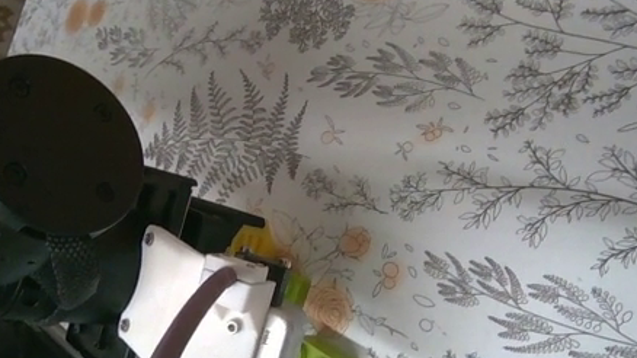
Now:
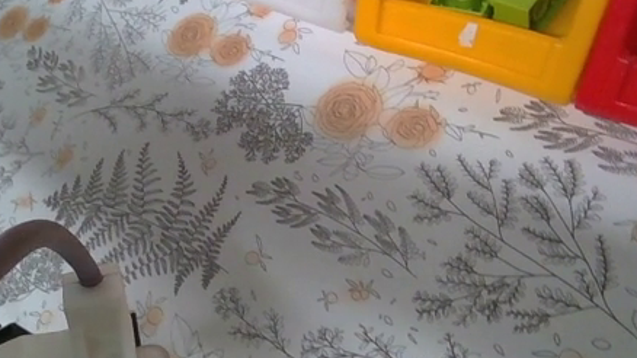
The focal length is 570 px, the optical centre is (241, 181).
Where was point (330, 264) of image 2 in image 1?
[399, 116]
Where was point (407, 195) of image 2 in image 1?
[457, 25]
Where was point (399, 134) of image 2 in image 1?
out of view
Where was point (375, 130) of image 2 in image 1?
out of view
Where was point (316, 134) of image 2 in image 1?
[356, 3]
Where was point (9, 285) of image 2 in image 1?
hidden
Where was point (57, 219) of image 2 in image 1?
[157, 165]
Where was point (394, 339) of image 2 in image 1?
[476, 164]
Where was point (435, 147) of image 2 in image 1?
out of view
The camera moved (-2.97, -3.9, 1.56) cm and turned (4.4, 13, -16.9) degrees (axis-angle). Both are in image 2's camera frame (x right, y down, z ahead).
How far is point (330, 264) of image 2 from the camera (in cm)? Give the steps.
Same point in image 1: (399, 116)
Lens distortion: small
Corrected for the turn = (399, 116) rotated by (-4.4, -13, 16.9) degrees = (272, 189)
Parallax in y = 189 - 264 = -75 px
Pixels from centre = 189 - 181 = 8 px
Depth = (focal length · move down - pixels from centre · move ahead) / parallax = (570 · (-3.9) - 8 · 1.56) / (-75) = (-2223 - 12.48) / (-75) = -2235.48 / (-75) = 29.8 cm
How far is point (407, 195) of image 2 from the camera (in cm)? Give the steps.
Same point in image 1: (457, 25)
Lens distortion: small
Corrected for the turn = (457, 25) rotated by (-4.4, -13, 16.9) degrees = (345, 125)
Parallax in y = 125 - 195 = -70 px
Pixels from centre = 125 - 181 = -56 px
Depth = (focal length · move down - pixels from centre · move ahead) / parallax = (570 · (-3.9) - (-56) · 1.56) / (-70) = (-2223 - (-87.36)) / (-70) = -2135.64 / (-70) = 30.5 cm
